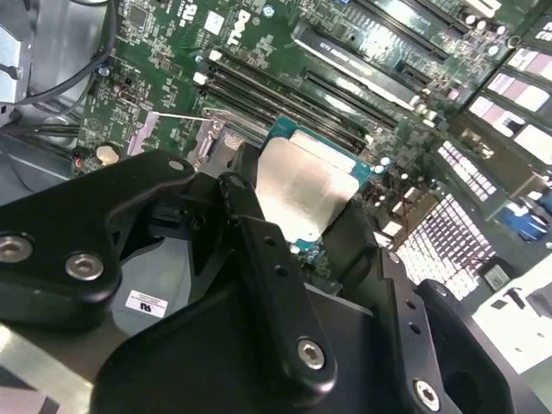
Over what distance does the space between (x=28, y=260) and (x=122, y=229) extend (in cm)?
2.8

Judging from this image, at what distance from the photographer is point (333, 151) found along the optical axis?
137 mm

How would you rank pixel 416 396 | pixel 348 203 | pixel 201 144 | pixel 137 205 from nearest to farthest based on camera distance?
pixel 416 396, pixel 137 205, pixel 348 203, pixel 201 144

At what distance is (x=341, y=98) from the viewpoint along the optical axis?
284 mm

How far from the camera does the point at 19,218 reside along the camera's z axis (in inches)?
2.45

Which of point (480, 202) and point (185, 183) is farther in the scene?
point (480, 202)

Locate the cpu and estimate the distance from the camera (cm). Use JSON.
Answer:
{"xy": [303, 193], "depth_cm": 14.4}

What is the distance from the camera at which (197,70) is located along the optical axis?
10.27 inches

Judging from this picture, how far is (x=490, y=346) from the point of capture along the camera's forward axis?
94 mm

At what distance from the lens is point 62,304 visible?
5.5 cm

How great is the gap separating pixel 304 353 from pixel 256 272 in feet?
0.066

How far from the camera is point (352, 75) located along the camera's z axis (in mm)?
210

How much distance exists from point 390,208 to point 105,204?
29.8cm

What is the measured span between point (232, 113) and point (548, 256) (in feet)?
0.788

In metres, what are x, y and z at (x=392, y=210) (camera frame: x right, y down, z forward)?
(0.114, 0.005, 0.329)

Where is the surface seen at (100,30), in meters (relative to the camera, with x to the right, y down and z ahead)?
(-0.141, -0.141, 0.273)

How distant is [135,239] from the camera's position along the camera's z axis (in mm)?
96

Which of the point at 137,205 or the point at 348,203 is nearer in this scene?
the point at 137,205
